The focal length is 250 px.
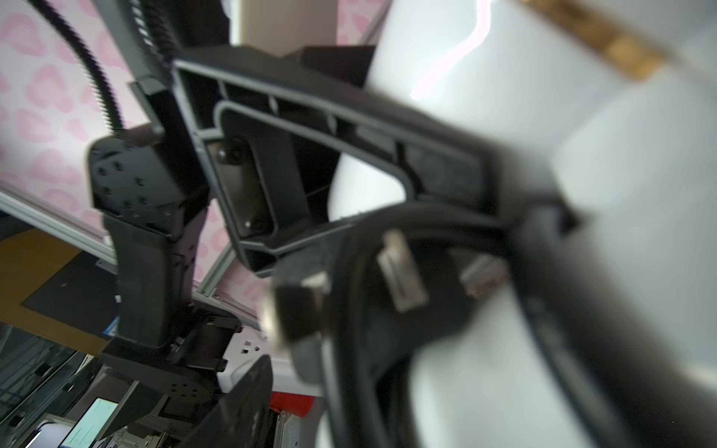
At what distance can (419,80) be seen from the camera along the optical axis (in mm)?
49

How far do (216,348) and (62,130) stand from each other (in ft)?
1.687

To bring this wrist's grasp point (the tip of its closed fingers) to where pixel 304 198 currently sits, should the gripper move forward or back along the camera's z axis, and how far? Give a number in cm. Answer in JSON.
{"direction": "back", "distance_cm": 1.9}

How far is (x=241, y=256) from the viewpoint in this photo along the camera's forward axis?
79mm

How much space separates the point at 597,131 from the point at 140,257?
0.268m

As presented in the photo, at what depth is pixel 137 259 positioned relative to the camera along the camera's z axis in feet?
0.667

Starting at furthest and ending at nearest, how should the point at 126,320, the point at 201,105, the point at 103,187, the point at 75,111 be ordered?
1. the point at 75,111
2. the point at 126,320
3. the point at 103,187
4. the point at 201,105

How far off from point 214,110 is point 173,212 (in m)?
0.142

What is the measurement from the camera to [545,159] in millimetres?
41

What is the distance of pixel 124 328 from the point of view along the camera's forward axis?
25.9cm

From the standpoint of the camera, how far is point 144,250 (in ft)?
0.642

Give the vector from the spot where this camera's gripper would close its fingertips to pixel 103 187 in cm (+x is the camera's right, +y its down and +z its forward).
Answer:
(-16.7, -7.4, 7.0)

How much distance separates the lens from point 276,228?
76mm

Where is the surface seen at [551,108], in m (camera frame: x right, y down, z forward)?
(0.030, -0.017, 0.038)

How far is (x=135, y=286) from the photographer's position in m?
0.225

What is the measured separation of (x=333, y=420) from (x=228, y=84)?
0.067 metres

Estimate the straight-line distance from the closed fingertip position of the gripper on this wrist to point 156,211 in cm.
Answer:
16.8

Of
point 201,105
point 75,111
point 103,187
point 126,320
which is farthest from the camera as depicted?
point 75,111

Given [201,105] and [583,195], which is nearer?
[583,195]

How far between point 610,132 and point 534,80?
13 millimetres

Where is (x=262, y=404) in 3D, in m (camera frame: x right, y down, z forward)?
(-0.029, 0.052, 0.077)

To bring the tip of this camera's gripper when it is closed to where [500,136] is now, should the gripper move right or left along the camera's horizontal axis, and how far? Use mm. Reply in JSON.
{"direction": "right", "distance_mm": 23}

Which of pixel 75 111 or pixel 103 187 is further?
pixel 75 111

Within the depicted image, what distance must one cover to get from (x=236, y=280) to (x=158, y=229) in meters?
0.462

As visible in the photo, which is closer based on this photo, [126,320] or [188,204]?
[188,204]

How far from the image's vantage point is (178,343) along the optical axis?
0.303 meters

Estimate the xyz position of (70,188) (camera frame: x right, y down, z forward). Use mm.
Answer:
(-570, -67, 498)
